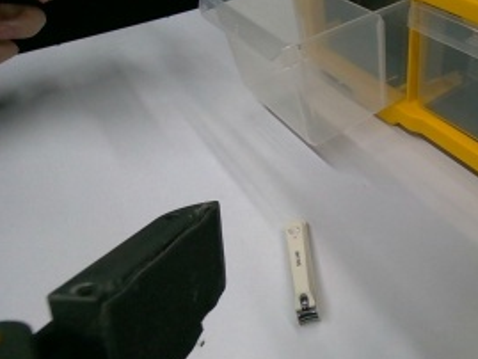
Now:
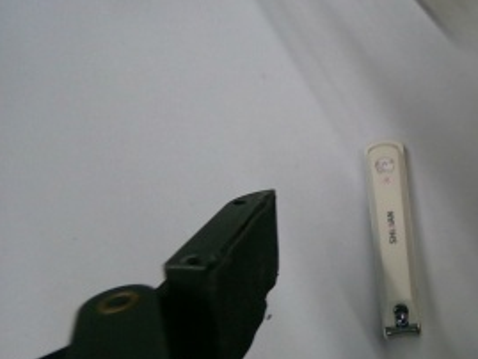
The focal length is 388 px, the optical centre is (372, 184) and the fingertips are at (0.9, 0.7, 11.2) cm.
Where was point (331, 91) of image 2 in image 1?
[262, 200]
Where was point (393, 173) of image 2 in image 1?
[299, 233]
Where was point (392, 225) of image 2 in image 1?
[298, 257]
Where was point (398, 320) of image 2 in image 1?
[303, 305]
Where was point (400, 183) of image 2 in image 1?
[303, 238]
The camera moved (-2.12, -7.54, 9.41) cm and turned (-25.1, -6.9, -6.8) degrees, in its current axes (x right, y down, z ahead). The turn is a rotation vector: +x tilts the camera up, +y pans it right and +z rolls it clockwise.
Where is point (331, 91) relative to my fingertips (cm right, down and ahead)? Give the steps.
In image 1: (262, 200)
Lens distortion: small
Corrected for the turn = (262, 200) rotated by (25.1, 6.9, 6.8) degrees = (314, 12)
Shift in y = 12 - 91 = -79 px
Pixels from centre = 12 - 184 = -172 px
Depth = (focal length * move down - pixels from centre * move ahead) / shift = (388 * (-7.54) - (-172) * 9.41) / (-79) = (-2925.52 - (-1618.52)) / (-79) = -1307 / (-79) = 16.5 cm
Right of the camera = (x - centre x) * depth / focal length = (331 - 372) * 16.5 / 388 = -1.7 cm
Down from the camera = (y - centre y) * depth / focal length = (91 - 184) * 16.5 / 388 = -4.0 cm
From the fingertips = (right, down, depth) - fingertips = (-1.7, -4.0, 16.5) - (0.9, 0.7, 11.2) = (-2.6, -4.7, 5.3) cm
Between the fingers? no
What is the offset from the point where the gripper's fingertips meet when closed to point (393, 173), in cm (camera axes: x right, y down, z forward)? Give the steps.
In image 1: (299, 233)
Lens distortion: small
Corrected for the turn = (299, 233) rotated by (25.1, 6.9, 6.8) degrees = (350, 53)
Shift in y = 53 - 173 = -120 px
Pixels from centre = 53 - 184 = -131 px
Depth = (focal length * move down - pixels from centre * move ahead) / shift = (388 * (-7.54) - (-131) * 9.41) / (-120) = (-2925.52 - (-1232.71)) / (-120) = -1692.81 / (-120) = 14.1 cm
Right of the camera = (x - centre x) * depth / focal length = (393 - 372) * 14.1 / 388 = 0.8 cm
Down from the camera = (y - centre y) * depth / focal length = (173 - 184) * 14.1 / 388 = -0.4 cm
From the fingertips = (right, down, depth) - fingertips = (0.8, -0.4, 14.1) - (0.9, 0.7, 11.2) = (-0.1, -1.1, 2.9) cm
Between the fingers? no
